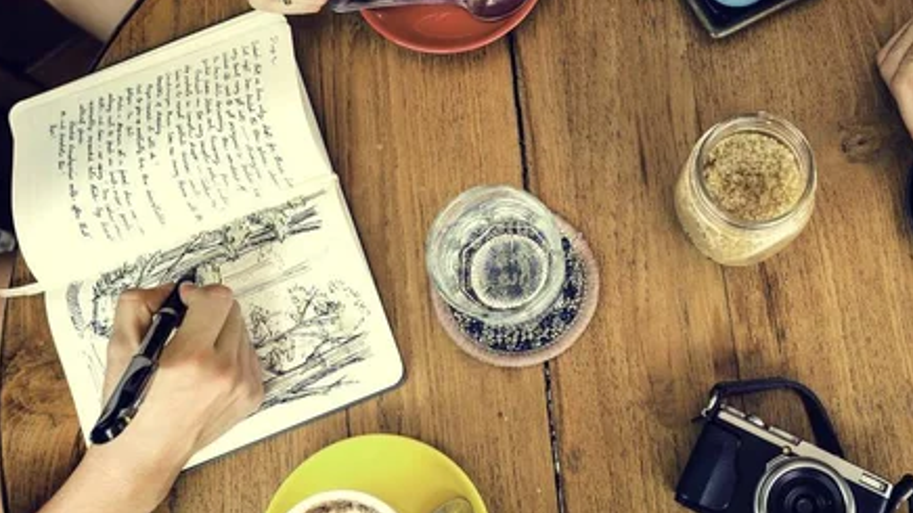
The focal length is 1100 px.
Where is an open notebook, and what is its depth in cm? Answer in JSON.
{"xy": [204, 210], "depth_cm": 68.1}
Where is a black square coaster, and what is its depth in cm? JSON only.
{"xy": [723, 15], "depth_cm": 69.3}
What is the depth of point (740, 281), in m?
0.67
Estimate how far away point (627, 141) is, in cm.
68.9
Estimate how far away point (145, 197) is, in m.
0.68
